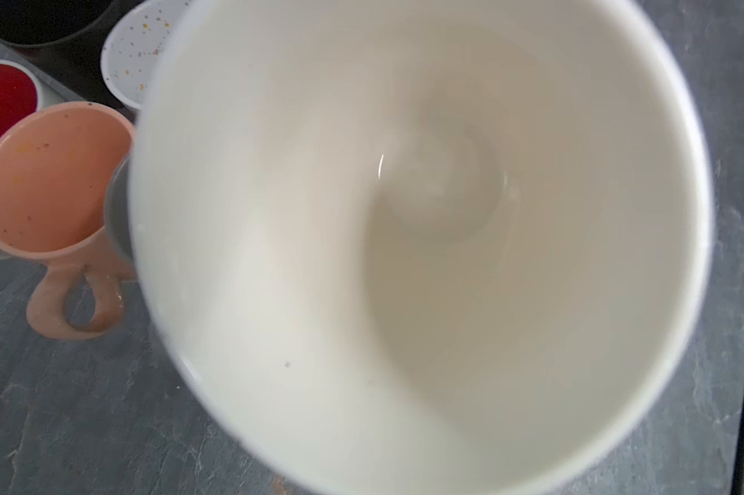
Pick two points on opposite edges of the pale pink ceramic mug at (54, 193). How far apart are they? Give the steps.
Physical size ≈ 12.7 cm
Opposite edges: (54, 106), (55, 338)
Apparent size = sqrt((55 - 54)^2 + (338 - 106)^2) = 232 px
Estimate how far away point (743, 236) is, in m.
0.313
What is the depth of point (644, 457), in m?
0.258
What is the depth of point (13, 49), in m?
0.232
